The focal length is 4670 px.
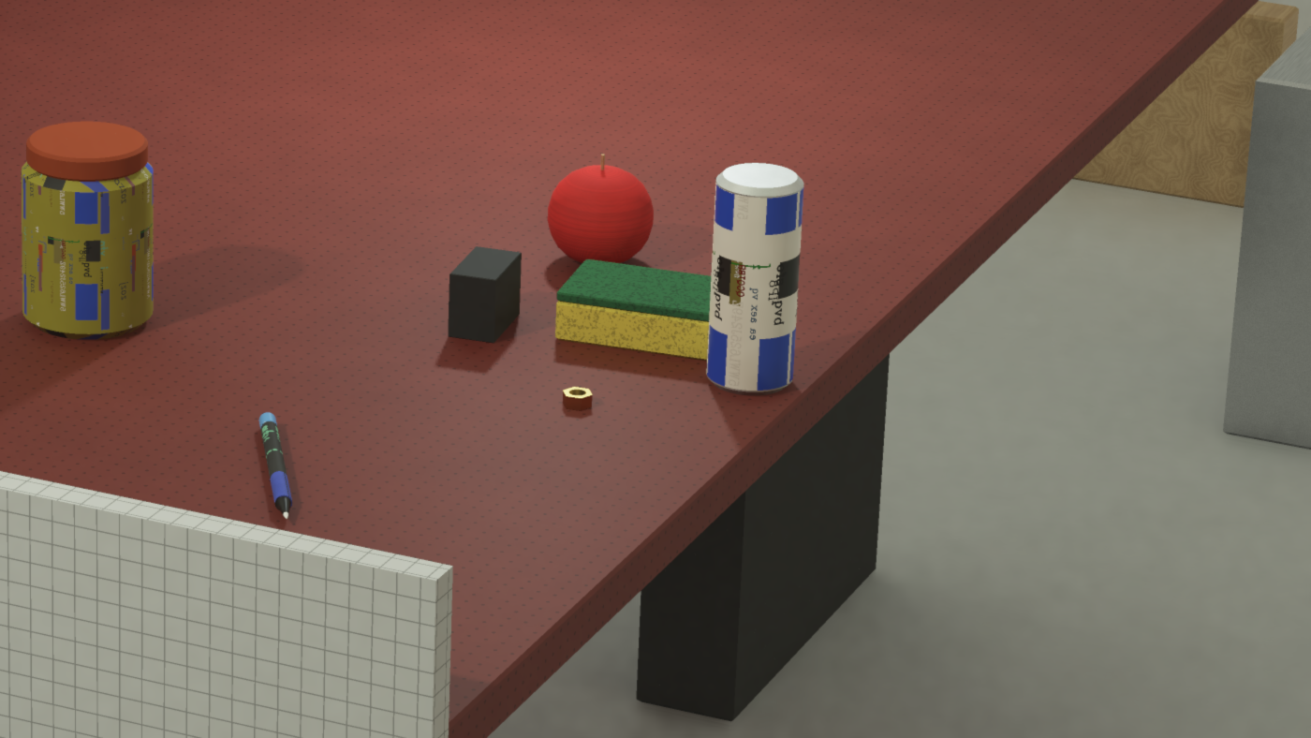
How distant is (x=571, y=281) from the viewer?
9.573 feet

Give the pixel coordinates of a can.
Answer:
(755, 278)

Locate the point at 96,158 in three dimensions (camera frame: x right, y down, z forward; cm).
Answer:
(-33.9, -12.8, 283.6)

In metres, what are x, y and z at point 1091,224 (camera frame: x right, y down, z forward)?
(0.551, -0.183, 5.902)

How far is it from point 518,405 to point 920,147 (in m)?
0.58

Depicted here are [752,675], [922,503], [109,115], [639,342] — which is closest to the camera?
[639,342]

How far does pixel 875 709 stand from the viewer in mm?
4561

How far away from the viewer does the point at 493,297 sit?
2.89 m

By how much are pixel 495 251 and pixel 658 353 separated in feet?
0.42

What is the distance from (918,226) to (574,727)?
145.3cm

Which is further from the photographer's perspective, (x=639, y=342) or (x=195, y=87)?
(x=195, y=87)

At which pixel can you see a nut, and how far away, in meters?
(577, 398), 2.801 meters

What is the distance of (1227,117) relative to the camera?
594.7 centimetres

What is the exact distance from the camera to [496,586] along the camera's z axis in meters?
2.56

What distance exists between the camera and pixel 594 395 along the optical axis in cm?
282.8

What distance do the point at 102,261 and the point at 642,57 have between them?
702 millimetres

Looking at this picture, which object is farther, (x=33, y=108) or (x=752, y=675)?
(x=752, y=675)

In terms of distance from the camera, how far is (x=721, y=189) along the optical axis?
2.80 metres

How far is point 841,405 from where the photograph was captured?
465.8cm
